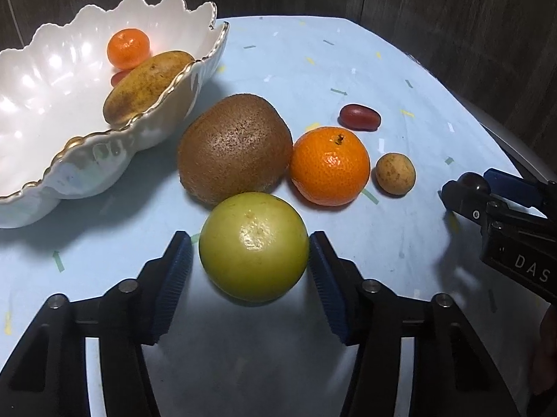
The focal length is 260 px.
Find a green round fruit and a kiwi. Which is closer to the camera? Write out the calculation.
Green round fruit: pixel (255, 246), depth ≈ 9.2 cm
Kiwi: pixel (234, 148), depth ≈ 11.9 cm
Depths: 9.2 < 11.9
Closer to the camera: green round fruit
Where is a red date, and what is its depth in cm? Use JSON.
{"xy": [359, 117], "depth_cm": 18.1}
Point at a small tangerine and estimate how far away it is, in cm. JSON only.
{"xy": [128, 48], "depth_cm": 21.0}
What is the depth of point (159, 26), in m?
0.232
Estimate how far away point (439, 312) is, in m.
0.056
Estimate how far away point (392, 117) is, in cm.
19.8
